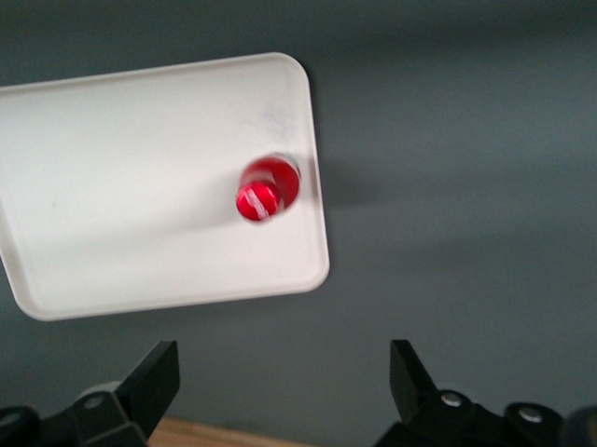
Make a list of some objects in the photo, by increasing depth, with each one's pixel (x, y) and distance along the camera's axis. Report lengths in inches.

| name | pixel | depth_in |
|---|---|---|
| red bottle | [270, 184] | 9.2 |
| white tray | [118, 190] | 16.0 |

